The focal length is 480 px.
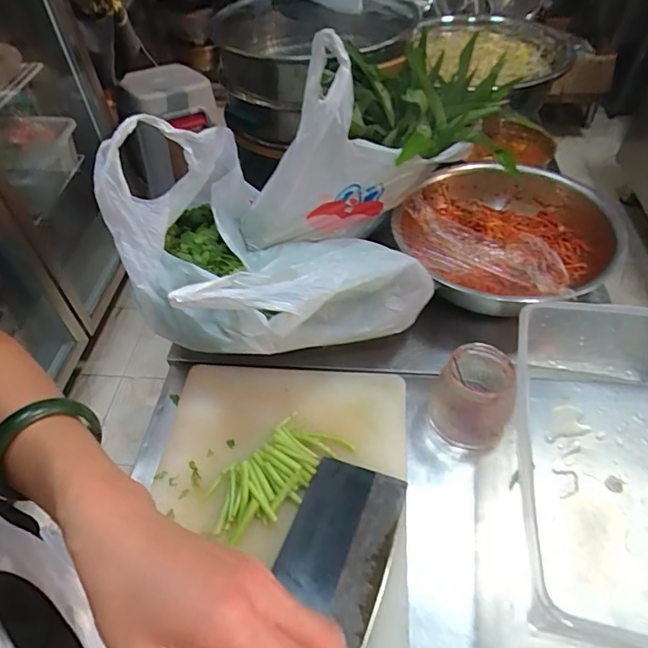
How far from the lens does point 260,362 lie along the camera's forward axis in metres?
0.624

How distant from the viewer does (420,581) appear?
464mm

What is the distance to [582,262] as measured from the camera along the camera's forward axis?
0.700 meters

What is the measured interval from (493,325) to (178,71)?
5.041 ft

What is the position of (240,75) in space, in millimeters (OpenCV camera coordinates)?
(-116, -345, 673)

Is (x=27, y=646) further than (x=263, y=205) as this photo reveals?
No

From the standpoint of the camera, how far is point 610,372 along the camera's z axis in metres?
0.583

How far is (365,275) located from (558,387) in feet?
0.944

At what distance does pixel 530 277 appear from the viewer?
2.007ft

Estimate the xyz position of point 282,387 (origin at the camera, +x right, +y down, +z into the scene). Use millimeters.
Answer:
(-51, 78, 589)

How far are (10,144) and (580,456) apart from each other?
5.292 feet

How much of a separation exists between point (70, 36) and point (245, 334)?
1198mm

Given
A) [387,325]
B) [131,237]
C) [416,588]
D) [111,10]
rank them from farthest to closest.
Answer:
[111,10]
[387,325]
[131,237]
[416,588]

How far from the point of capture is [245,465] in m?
0.513

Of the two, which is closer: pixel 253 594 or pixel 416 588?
pixel 253 594

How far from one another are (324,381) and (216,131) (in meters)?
0.312

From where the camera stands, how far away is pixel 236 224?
0.620 meters

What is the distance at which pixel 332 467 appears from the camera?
516mm

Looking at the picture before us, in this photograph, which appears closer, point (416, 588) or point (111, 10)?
point (416, 588)

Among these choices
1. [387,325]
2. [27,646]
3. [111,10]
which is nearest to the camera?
[27,646]

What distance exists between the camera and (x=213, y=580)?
0.210m

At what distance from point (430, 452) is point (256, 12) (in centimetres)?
71.2

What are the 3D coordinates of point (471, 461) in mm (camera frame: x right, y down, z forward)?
(163, 152, 537)
